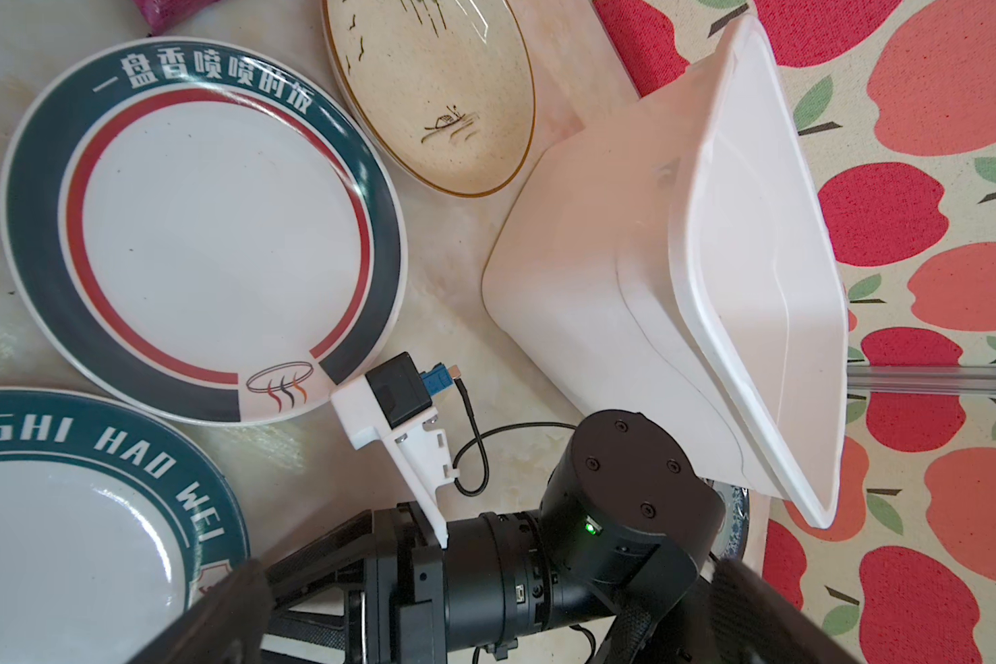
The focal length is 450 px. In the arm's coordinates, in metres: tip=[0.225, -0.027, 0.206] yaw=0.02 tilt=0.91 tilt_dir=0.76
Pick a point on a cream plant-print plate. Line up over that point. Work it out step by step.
Cream plant-print plate: at (430, 61)
Spot straight below the gripper: (236, 454)
Offset right in the image ≈ 0.116 m
Offset up in the image ≈ 0.249 m
Image right, in the arm's axes = (cos(yaw), sin(yaw)) = (cos(0.02), sin(0.02)) = (1.000, 0.020)
Image up, in the arm's axes = (-sin(yaw), cos(yaw)) = (-0.020, 1.000)
Move = offset right × image right + offset up × image up = 0.116 × (1.000, 0.020) + 0.249 × (-0.020, 1.000) = (0.111, 0.251) m
Goal = tip + move = (0.225, -0.027) + (0.111, 0.251) = (0.336, 0.224) m
Length of the move = √(0.111² + 0.251²) = 0.274 m
Lined up before moving (within 0.02 m)? 0.274 ≥ 0.02, so no
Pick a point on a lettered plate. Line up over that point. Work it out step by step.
Lettered plate: at (206, 232)
Spot straight below the gripper: (236, 454)
Offset right in the image ≈ -0.018 m
Offset up in the image ≈ 0.104 m
Image right, in the arm's axes = (cos(yaw), sin(yaw)) = (cos(0.02), sin(0.02)) = (1.000, 0.020)
Image up, in the arm's axes = (-sin(yaw), cos(yaw)) = (-0.020, 1.000)
Move = offset right × image right + offset up × image up = -0.018 × (1.000, 0.020) + 0.104 × (-0.020, 1.000) = (-0.020, 0.104) m
Goal = tip + move = (0.225, -0.027) + (-0.020, 0.104) = (0.205, 0.077) m
Length of the move = √((-0.020)² + 0.104²) = 0.106 m
Lined up before moving (within 0.02 m)? 0.106 ≥ 0.02, so no
